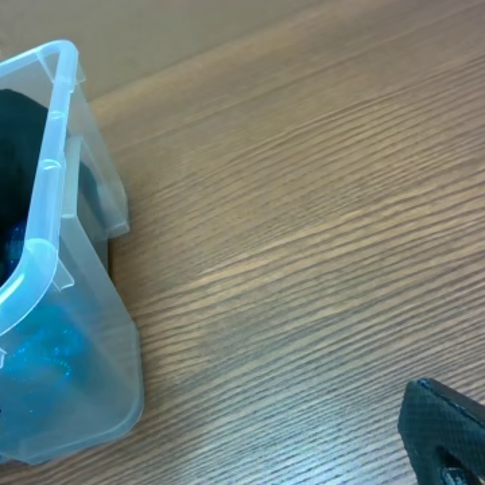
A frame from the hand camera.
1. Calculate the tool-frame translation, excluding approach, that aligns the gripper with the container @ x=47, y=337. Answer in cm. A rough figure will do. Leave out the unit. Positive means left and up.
(+6, -4)
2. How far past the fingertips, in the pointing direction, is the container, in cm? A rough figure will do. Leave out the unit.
7
